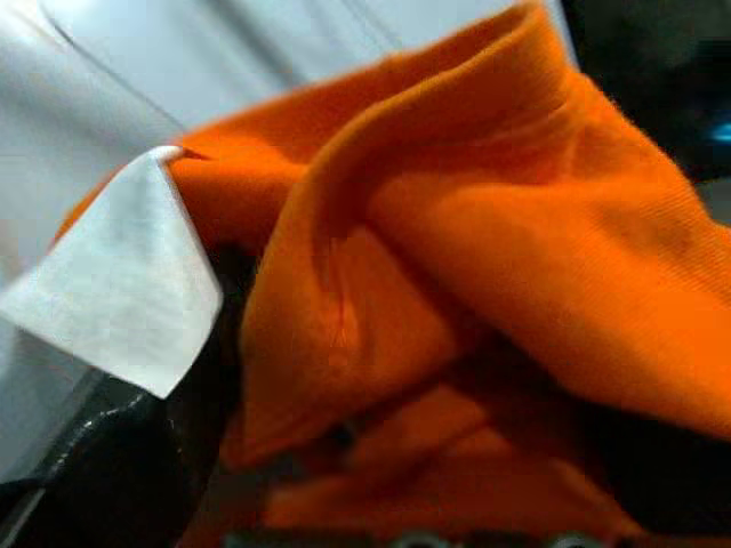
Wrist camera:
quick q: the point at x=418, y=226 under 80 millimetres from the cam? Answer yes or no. yes
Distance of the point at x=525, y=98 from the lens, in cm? ~6.5 centimetres
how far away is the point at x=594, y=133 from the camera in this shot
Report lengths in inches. ~2.9 inches
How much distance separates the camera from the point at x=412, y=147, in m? ~0.066 metres
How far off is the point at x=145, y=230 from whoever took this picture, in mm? ~62 millimetres
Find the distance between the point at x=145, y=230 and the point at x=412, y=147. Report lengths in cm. ~3.8 centimetres
